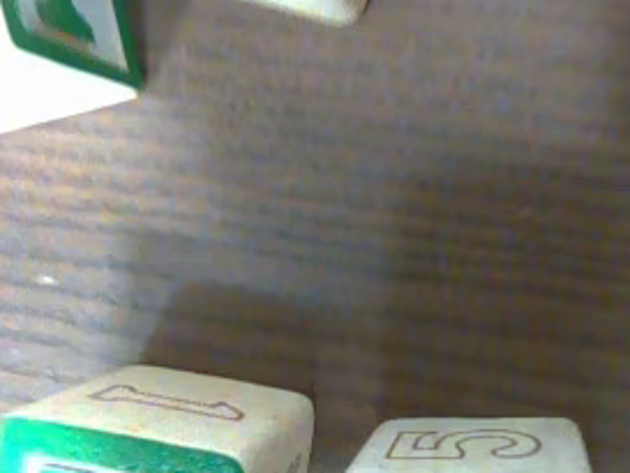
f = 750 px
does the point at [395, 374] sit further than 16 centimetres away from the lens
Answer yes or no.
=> no
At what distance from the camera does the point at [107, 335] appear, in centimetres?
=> ~12.2 centimetres
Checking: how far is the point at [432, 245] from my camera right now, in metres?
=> ~0.109 metres
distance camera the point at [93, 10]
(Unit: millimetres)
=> ~110 millimetres
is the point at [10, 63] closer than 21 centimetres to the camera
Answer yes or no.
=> yes
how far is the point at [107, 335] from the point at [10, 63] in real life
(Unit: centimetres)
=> ~4.4 centimetres
